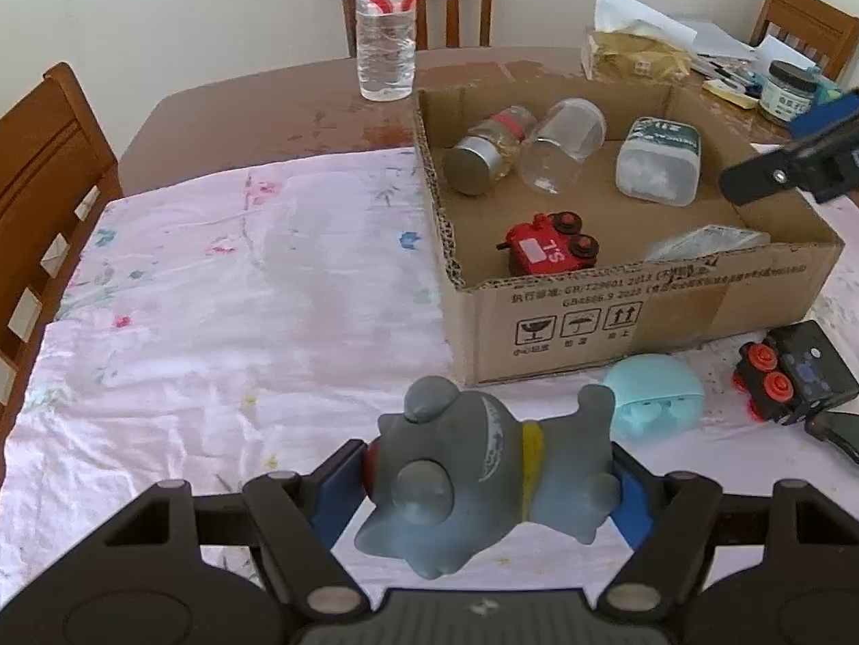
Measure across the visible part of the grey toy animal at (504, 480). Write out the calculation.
Actual size: about 6.5 cm
Endpoints: (365, 473), (619, 487)
Size in the image = sqrt((619 - 365)^2 + (487 - 473)^2) = 254 px
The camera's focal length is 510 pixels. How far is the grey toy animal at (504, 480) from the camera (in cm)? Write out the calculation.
Depth = focal length * actual size / size in the image = 510 * 6.5 / 254 = 13.1 cm
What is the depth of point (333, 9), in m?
1.059
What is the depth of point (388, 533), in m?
0.122
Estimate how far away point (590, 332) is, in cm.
26.2
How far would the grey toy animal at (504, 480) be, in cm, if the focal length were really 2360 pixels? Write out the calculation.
Depth = focal length * actual size / size in the image = 2360 * 6.5 / 254 = 60.4 cm
